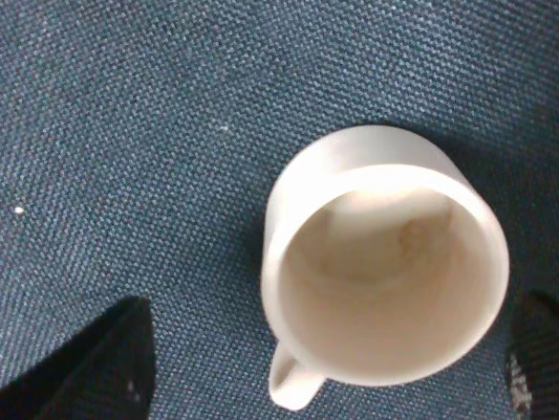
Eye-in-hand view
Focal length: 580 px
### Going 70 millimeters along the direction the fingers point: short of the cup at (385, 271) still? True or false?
false

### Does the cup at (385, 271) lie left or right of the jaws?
right

